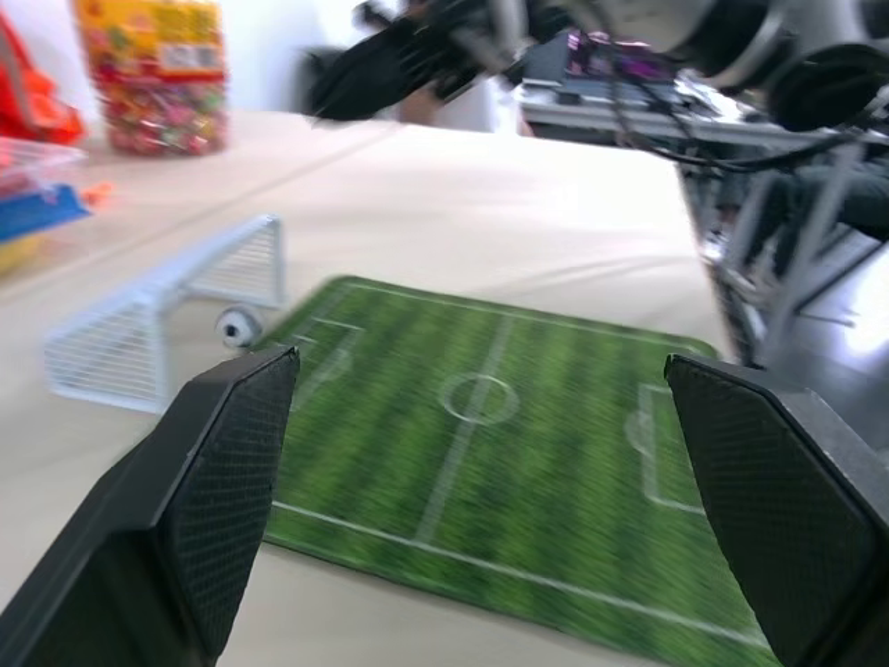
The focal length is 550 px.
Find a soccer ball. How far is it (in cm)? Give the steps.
Position in the image: (239, 325)
Edge pixels: (222, 338), (258, 315)
Span in the image = √((258 − 222)² + (338 − 315)²) = 43 px
True span ≈ 2.1 cm
Depth = focal length × true span ÷ span in the image = 550 × 2.1 ÷ 43 = 26.9 cm
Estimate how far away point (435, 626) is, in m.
0.16
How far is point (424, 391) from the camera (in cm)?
25.1
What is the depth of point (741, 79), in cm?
31.3
